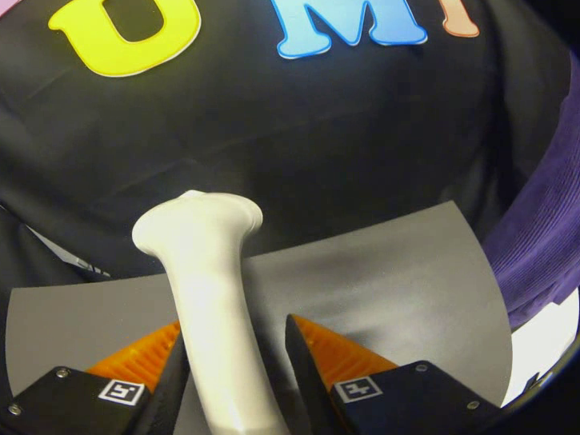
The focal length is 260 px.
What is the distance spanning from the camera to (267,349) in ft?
0.508

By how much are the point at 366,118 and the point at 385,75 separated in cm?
13.7

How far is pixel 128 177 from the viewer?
0.532 m

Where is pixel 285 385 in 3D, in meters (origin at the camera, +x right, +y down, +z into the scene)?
(0.004, 0.123, 0.137)

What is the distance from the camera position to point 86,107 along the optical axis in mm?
375

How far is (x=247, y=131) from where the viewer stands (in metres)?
0.562

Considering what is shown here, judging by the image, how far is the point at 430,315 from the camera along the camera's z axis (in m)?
0.151

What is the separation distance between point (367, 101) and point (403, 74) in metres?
0.127

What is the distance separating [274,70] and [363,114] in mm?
244

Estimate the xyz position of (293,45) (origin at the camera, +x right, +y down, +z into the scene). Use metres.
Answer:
(0.029, -0.399, 0.426)

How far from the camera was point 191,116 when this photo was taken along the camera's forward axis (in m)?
0.494

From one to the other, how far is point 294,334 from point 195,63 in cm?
53.9

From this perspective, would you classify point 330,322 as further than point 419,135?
No

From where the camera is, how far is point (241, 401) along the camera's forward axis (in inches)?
3.60

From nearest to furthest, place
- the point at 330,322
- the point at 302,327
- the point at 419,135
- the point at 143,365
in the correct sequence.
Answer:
the point at 143,365 → the point at 302,327 → the point at 330,322 → the point at 419,135

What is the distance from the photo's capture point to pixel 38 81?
0.268 metres

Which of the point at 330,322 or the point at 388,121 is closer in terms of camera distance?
the point at 330,322
